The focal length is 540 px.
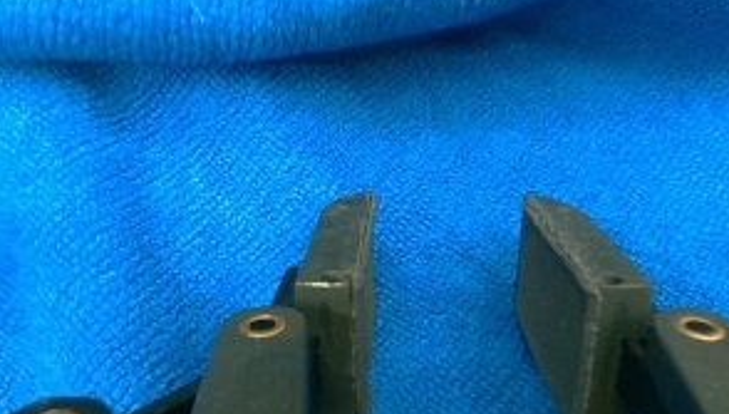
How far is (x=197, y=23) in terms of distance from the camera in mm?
127

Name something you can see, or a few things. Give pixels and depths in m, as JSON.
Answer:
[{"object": "cloth", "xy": [246, 95], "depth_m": 0.120}]

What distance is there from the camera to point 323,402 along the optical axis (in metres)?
0.073

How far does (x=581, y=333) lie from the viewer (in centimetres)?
6.9

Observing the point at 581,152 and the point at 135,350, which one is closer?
the point at 135,350

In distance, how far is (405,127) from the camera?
11.8 cm

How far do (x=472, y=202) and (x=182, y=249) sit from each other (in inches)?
2.19

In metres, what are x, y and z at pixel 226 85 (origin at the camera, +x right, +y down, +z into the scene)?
(-0.030, -0.027, 0.122)

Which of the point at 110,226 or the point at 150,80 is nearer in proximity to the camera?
the point at 110,226

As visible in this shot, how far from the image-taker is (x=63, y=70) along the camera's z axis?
0.125 m

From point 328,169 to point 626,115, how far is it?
0.068m

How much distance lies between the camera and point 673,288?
0.306ft

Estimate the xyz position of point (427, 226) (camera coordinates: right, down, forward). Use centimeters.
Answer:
(1.2, 0.4, 10.3)

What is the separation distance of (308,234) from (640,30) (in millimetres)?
87

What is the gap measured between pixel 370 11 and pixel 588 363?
8.9cm

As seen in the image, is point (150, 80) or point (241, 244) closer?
point (241, 244)

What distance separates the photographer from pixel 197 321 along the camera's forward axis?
0.307ft

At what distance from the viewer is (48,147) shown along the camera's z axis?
0.111m
